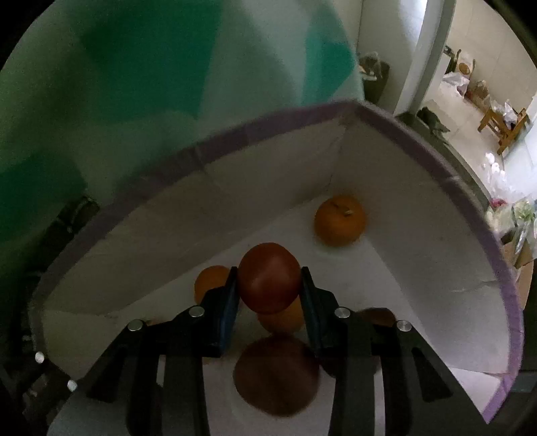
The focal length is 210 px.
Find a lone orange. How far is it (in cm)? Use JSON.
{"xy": [340, 220], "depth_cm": 16.8}
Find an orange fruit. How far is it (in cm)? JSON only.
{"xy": [280, 319], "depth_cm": 14.0}
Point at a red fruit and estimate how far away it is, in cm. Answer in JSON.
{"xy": [269, 278], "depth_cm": 9.9}
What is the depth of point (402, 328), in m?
0.06
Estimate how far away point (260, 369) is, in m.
0.11
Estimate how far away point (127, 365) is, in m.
0.04
